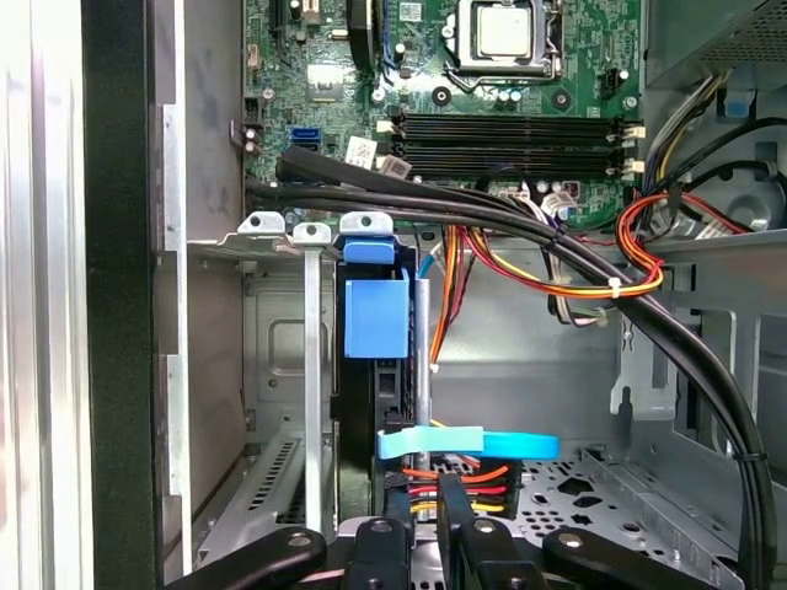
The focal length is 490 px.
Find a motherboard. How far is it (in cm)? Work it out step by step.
Pixel: (455, 89)
Opposite edges: (245, 114), (637, 114)
Size in the image = 637 - 245 = 392 px
Physical size ~ 24.3 cm
Distance from the camera = focal length * physical size / size in the image = 490 * 24.3 / 392 = 30.4 cm
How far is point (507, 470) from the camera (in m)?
0.176
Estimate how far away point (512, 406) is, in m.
0.325
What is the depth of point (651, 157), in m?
0.299
